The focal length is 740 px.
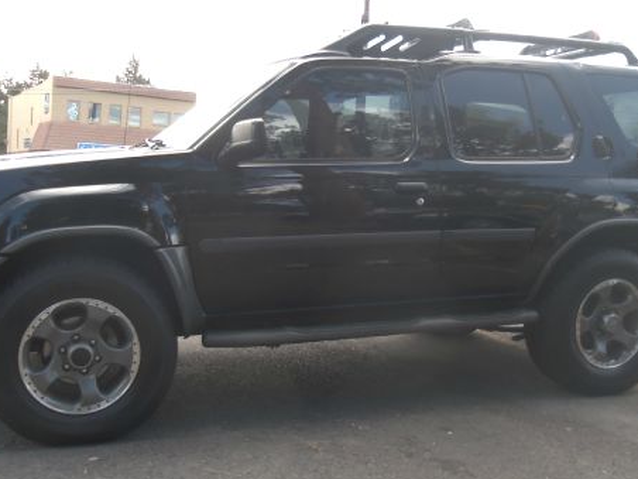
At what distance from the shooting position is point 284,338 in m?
3.91

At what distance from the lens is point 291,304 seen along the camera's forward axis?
4.04m

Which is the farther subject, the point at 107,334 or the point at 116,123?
the point at 116,123

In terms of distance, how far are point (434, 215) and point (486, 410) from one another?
1.21m

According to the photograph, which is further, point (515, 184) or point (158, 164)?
point (515, 184)

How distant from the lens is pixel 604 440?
13.0 feet

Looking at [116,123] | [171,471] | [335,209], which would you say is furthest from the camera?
[116,123]

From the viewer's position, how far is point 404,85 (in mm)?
4323

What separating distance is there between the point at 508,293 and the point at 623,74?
1706 millimetres

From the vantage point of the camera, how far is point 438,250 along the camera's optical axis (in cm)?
426

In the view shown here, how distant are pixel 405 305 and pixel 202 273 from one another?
1227 mm

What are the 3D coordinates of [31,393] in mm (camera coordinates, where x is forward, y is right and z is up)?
(3520, -1378, -738)

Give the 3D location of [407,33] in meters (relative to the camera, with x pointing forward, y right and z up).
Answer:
(4.41, 0.52, 1.22)

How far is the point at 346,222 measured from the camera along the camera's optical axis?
403 cm

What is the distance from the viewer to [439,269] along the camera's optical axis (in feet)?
14.1

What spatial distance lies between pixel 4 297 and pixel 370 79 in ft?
7.46

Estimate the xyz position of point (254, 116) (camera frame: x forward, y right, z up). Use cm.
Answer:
(400, -35, 66)

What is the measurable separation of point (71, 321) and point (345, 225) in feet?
4.92

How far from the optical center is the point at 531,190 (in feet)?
14.7

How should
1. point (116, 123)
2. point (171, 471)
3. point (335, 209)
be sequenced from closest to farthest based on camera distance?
point (171, 471), point (335, 209), point (116, 123)

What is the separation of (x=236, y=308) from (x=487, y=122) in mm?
1900

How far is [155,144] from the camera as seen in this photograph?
4271 millimetres
